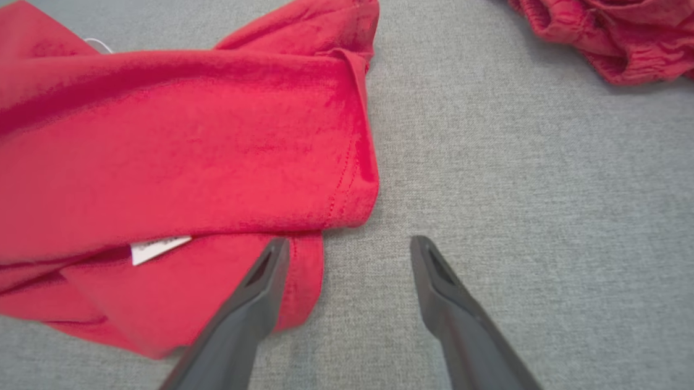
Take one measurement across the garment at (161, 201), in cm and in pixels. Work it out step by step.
Real size ≈ 13.1 cm
Edge pixels: (161, 50), (161, 357)
Size in the image = 357 - 50 = 307 px
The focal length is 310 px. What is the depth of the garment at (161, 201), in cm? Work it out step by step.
Distance = focal length * real size / size in the image = 310 * 13.1 / 307 = 13.2 cm
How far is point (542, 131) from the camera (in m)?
0.156
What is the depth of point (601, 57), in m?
0.165
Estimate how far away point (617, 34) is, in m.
0.150
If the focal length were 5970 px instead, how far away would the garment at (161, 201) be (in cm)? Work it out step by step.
Distance = focal length * real size / size in the image = 5970 * 13.1 / 307 = 254.7 cm
